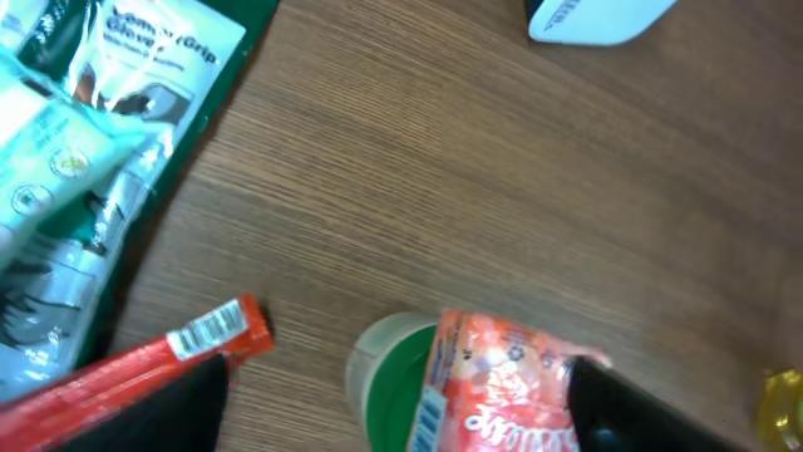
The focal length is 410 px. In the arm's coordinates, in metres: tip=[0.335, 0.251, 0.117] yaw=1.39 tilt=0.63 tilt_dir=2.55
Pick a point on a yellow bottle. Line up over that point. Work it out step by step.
Yellow bottle: pixel (782, 406)
Spot straight below the gripper: (331, 323)
Gap right in the picture ≈ 0.303 m
Gap up in the picture ≈ -0.058 m
Picture right, in the arm's axes = (cos(yaw), sin(yaw)) = (cos(1.39), sin(1.39)) = (0.180, 0.984)
Picture up, in the arm's axes = (-sin(yaw), cos(yaw)) = (-0.984, 0.180)
Move = gap right * picture right + gap up * picture up = 0.303 * (0.180, 0.984) + (-0.058) * (-0.984, 0.180) = (0.112, 0.288) m
Goal = tip + move = (0.335, 0.251) + (0.112, 0.288) = (0.447, 0.539) m
Distance to move = sqrt(0.112^2 + 0.288^2) = 0.309 m
Lined up before moving (within 0.02 m)? 0.309 >= 0.02, so no
